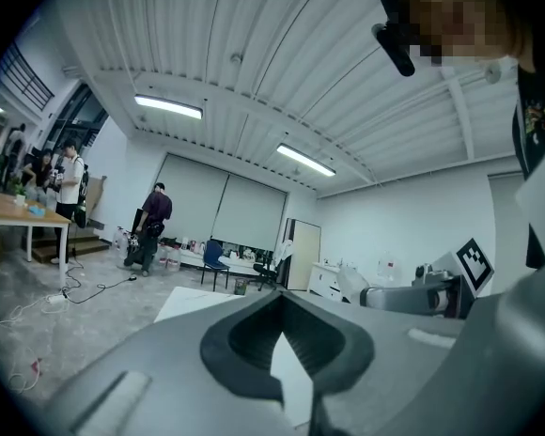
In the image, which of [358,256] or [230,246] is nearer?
[358,256]

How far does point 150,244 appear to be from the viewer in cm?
188.8

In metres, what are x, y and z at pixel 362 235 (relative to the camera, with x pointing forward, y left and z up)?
(2.737, -1.944, -0.376)

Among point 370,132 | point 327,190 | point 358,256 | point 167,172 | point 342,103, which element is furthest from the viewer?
point 327,190

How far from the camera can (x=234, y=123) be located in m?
2.284

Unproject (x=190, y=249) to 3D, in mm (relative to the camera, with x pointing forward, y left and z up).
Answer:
(3106, 1966, -743)

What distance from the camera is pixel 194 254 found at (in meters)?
3.036

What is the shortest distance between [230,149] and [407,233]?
4092 mm

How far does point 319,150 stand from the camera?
2513mm

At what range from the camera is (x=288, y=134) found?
230.9 centimetres

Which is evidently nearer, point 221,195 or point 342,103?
point 342,103

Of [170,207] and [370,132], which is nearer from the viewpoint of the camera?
[370,132]

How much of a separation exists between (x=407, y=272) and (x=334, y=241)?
183.7 centimetres

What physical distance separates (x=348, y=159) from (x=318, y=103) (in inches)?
46.74

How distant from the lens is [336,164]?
277.4 cm

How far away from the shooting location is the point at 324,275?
9.258 feet

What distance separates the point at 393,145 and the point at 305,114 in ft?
4.901

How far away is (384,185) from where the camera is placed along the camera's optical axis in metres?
2.506

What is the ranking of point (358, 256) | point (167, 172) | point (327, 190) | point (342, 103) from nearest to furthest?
point (342, 103) → point (358, 256) → point (167, 172) → point (327, 190)

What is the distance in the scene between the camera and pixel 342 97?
1.324 m

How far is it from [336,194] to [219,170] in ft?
10.933

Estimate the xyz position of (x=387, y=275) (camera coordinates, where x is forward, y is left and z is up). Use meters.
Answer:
(1.825, -1.885, -0.955)

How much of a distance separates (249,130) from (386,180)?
2.838 meters
